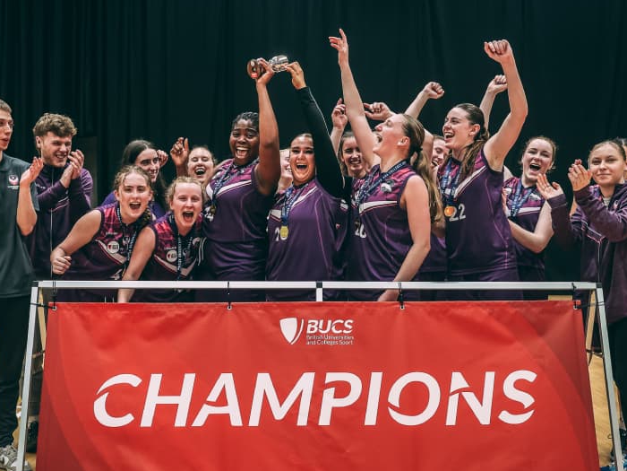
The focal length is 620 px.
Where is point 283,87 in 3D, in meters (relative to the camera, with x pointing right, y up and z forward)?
(-0.54, 2.63, 10.96)

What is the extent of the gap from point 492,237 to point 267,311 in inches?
61.7

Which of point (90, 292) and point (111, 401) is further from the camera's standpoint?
point (90, 292)

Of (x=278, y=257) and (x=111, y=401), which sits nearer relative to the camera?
(x=111, y=401)

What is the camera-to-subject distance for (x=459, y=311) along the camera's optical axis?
9.28ft

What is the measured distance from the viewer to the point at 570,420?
277cm

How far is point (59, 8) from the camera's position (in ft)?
36.3

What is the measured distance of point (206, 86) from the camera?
441 inches

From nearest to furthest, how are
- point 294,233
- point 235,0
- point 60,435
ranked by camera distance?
point 60,435 → point 294,233 → point 235,0

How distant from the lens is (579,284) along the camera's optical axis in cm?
289

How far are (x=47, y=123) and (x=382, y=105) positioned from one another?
2.38 m

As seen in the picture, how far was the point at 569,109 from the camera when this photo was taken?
1129 cm

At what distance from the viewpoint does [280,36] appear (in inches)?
439

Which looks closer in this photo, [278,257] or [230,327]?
[230,327]

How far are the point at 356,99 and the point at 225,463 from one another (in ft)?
7.69

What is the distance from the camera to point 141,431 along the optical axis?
2664 mm

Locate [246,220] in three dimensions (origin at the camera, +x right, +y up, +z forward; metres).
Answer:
(-0.41, 0.09, 3.75)

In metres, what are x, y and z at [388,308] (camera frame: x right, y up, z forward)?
(0.34, -0.33, 2.81)

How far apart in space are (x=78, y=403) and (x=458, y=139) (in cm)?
259

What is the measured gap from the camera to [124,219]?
3781 mm

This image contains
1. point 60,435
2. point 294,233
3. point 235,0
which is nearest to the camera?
point 60,435

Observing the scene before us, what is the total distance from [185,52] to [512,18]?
19.5ft

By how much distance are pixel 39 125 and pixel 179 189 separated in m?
1.30
